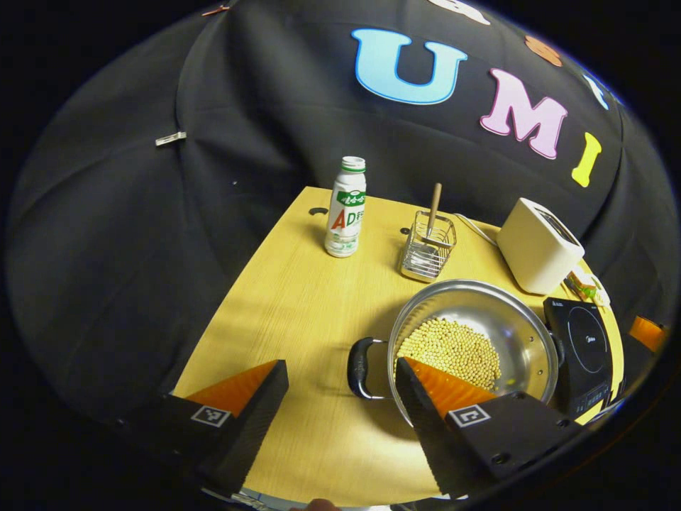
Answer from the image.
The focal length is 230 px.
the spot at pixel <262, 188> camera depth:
0.668 m.
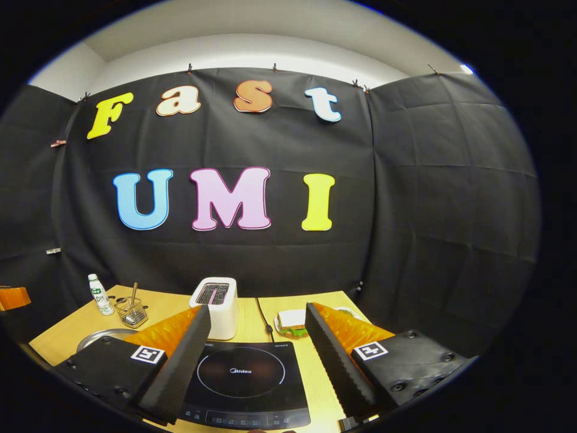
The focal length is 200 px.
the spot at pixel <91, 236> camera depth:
0.600 m.
